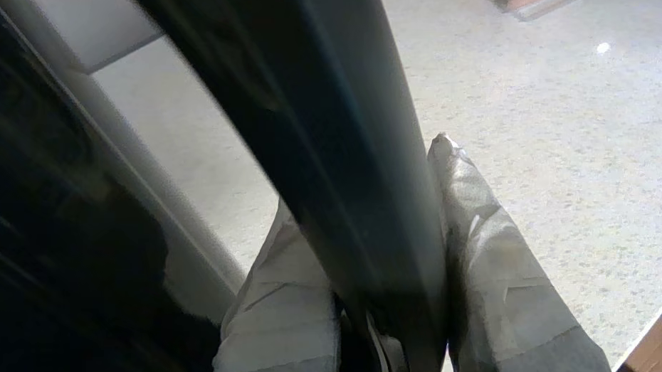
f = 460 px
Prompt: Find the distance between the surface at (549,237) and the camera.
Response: That's 15.0 inches.

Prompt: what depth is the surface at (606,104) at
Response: It's roughly 18.0 inches from the lens.

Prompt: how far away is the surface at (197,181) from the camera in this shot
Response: Approximately 17.8 inches.

